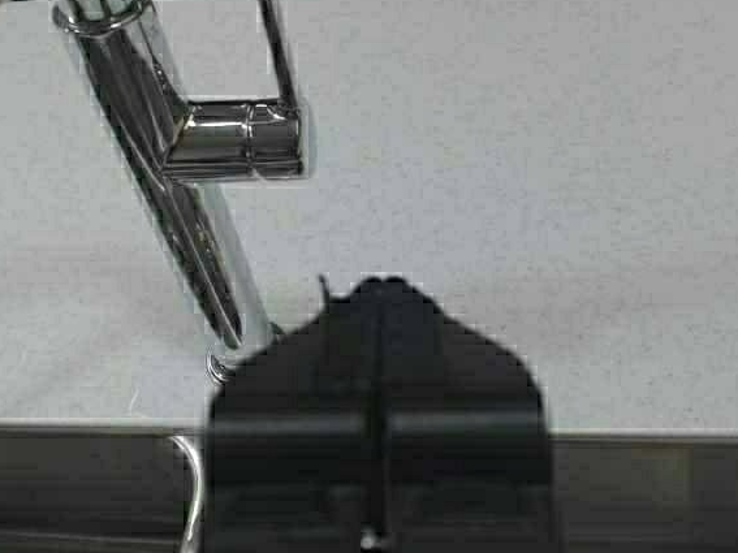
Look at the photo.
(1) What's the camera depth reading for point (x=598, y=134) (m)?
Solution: 0.567 m
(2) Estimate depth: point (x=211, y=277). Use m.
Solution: 0.434 m
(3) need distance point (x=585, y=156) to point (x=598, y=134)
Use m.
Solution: 0.024 m
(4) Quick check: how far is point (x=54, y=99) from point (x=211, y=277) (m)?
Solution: 0.353 m
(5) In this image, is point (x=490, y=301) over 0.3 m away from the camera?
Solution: yes
